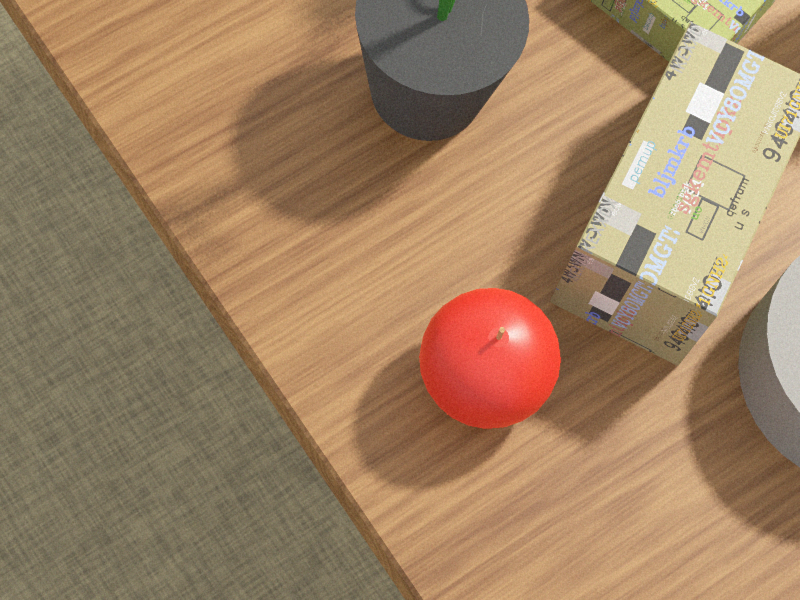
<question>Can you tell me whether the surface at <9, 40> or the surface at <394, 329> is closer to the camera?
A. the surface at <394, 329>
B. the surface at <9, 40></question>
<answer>A</answer>
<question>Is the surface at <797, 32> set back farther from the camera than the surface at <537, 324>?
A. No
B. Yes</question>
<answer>B</answer>
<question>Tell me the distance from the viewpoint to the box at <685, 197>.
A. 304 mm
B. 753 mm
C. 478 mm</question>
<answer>B</answer>
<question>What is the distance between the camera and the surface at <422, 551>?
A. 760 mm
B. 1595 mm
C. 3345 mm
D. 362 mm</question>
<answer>A</answer>
